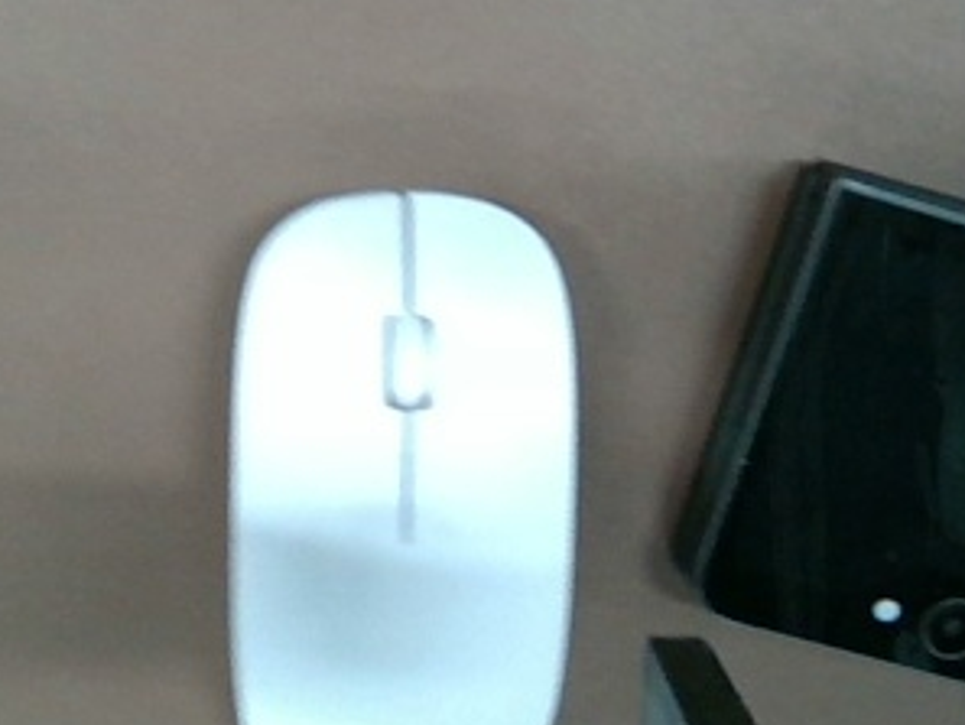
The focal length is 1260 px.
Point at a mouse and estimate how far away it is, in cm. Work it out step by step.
Pixel: (401, 339)
Edges: (233, 492), (574, 498)
Size in pixels = √((574 − 233)² + (498 − 492)²) = 341 px
Real size ≈ 5.7 cm
Distance from the camera = focal length × real size ÷ size in pixels = 1260 × 5.7 ÷ 341 = 21.1 cm
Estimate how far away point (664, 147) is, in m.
0.226
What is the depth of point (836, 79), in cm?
22.5
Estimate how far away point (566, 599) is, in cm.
21.4
